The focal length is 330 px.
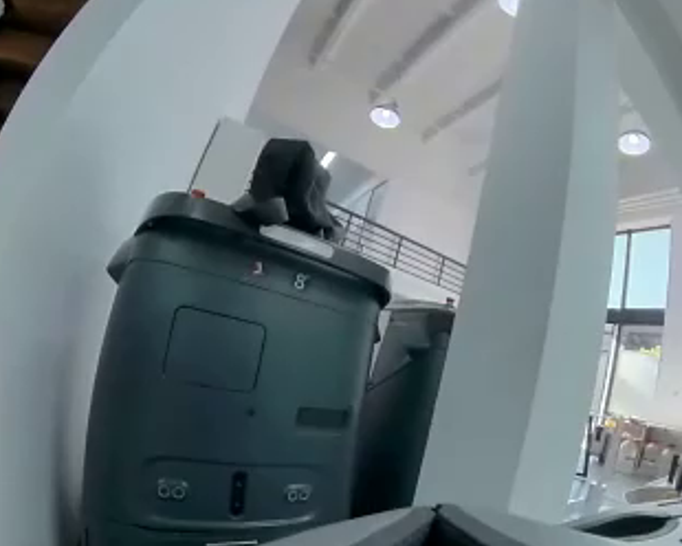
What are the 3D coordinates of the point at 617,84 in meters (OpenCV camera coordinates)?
(0.658, -0.540, 0.642)

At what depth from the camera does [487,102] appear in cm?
460.5

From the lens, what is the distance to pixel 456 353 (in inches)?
23.90

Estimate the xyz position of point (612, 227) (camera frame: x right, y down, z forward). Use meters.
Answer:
(0.538, -0.122, 0.539)

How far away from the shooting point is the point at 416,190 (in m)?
6.278

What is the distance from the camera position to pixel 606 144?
0.565m

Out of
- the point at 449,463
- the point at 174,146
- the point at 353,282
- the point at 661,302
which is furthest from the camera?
the point at 661,302

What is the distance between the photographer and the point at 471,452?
0.476m

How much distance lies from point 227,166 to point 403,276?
16.453ft

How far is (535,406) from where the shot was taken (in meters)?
0.402

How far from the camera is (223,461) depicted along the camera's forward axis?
0.521 metres

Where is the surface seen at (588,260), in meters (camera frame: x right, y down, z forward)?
(0.432, -0.042, 0.489)

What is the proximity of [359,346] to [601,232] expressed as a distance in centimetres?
54.5

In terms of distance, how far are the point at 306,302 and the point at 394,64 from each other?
530.7 centimetres

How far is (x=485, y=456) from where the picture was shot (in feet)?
1.461

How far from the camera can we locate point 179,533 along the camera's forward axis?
464mm

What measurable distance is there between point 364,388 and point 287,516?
1.016 feet

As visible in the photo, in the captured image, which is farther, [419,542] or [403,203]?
[403,203]

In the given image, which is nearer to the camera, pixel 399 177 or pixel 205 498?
pixel 205 498

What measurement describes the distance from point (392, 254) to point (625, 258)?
4.618 m

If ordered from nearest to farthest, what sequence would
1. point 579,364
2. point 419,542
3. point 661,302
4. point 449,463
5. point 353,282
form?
point 419,542
point 579,364
point 449,463
point 353,282
point 661,302

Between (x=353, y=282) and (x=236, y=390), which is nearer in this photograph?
(x=236, y=390)

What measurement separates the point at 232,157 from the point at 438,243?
518.1 centimetres
